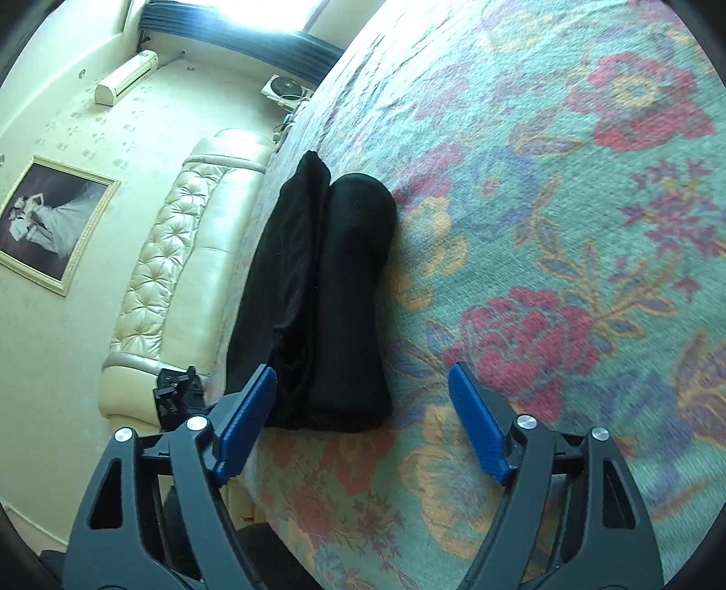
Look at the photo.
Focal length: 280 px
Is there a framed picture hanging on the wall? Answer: Yes, there is.
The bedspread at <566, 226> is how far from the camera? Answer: 0.08 m
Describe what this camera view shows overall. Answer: A two-fingered gripper with blue pads is held over a bed, with a folded black garment lying near it. The room is tilted in the view, with a cream padded headboard, a framed picture on the pale wall and a blue curtain in the background.
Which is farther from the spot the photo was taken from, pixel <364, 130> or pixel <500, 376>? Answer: pixel <364, 130>
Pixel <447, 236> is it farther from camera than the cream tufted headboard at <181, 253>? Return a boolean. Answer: false
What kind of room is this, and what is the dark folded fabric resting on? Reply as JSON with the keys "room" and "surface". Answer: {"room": "bedroom", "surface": "bed with a floral cover"}
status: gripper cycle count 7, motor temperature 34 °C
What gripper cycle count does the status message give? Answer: The gripper cycle count is 7.
